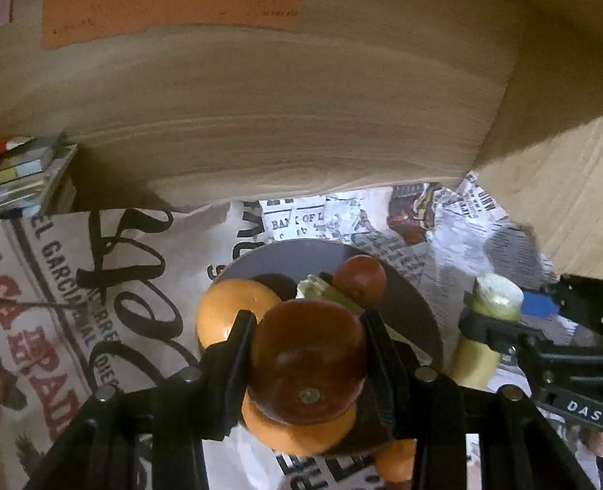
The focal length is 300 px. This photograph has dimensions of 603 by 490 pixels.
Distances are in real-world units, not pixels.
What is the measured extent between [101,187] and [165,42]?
13.9cm

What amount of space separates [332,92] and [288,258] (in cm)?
16.1

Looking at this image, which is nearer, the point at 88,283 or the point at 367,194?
the point at 88,283

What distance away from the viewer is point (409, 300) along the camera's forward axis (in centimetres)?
25.8

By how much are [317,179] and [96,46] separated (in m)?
0.26

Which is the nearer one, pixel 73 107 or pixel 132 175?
pixel 73 107

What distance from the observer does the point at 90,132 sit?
185 mm

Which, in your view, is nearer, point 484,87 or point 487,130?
point 484,87

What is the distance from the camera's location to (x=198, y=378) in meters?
0.08

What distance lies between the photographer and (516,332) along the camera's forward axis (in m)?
0.13

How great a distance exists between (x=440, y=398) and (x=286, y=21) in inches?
9.91

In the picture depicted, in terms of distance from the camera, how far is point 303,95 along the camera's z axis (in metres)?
0.24

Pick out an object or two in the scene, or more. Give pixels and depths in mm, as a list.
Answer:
- dark red apple (306, 365): 89 mm
- wooden box wall (261, 99): 231 mm
- grey plate (411, 298): 258 mm

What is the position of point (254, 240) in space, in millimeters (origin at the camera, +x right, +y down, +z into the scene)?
(-47, -5, 291)

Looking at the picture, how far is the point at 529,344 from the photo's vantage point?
0.372 ft

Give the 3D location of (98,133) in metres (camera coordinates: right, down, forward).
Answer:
(-0.167, -0.090, 0.189)

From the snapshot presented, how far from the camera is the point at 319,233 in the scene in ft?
1.09

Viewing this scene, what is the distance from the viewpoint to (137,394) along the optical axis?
7.2cm
